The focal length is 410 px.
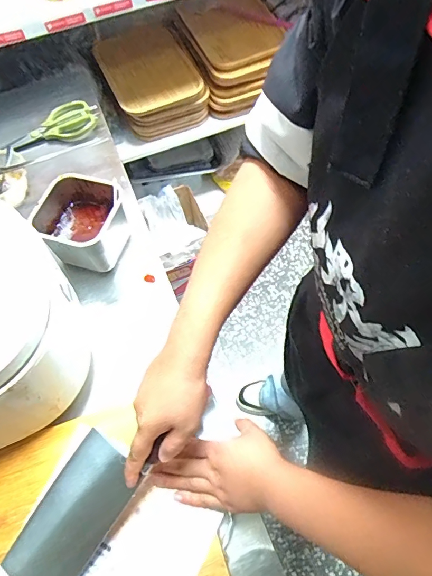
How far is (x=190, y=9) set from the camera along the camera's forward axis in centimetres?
121.9

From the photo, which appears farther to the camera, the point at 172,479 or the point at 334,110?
the point at 172,479

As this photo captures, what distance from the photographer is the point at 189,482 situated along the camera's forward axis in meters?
0.46

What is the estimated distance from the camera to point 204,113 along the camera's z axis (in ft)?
4.00

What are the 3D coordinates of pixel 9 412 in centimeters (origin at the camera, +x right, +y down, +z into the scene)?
(-23.5, 14.2, 46.6)

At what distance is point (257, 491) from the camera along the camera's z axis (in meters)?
0.41

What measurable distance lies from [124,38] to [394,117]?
1.27 meters

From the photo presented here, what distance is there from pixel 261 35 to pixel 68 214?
101.4cm

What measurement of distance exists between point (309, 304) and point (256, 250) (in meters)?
0.13

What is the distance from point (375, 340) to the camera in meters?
0.26

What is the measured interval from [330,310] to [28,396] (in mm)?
349

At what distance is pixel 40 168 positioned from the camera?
73.7 cm

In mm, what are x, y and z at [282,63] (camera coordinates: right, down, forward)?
(53, -178, 326)

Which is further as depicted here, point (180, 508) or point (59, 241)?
point (59, 241)

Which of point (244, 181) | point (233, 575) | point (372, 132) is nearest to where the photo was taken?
point (372, 132)

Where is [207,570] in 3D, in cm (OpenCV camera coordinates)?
(-0.9, 30.4, 44.2)

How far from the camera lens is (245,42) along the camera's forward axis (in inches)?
51.10

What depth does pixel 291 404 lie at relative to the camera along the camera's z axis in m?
1.13

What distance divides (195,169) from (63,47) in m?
0.55

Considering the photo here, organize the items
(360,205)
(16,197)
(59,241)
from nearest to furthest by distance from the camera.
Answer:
(360,205), (59,241), (16,197)

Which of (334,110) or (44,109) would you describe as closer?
(334,110)

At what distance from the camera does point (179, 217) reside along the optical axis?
4.575 feet

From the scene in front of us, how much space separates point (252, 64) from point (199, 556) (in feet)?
3.77
